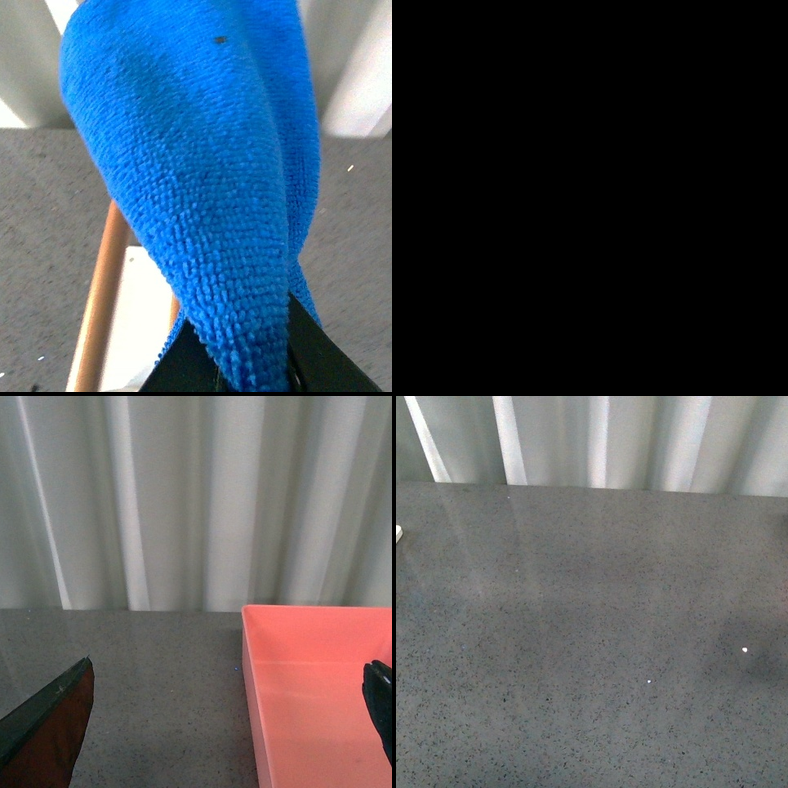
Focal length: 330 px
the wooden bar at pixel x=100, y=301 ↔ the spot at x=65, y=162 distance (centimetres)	27.7
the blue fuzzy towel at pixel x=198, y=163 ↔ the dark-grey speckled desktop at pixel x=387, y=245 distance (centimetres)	31.6
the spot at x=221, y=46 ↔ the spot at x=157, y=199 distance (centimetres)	5.6
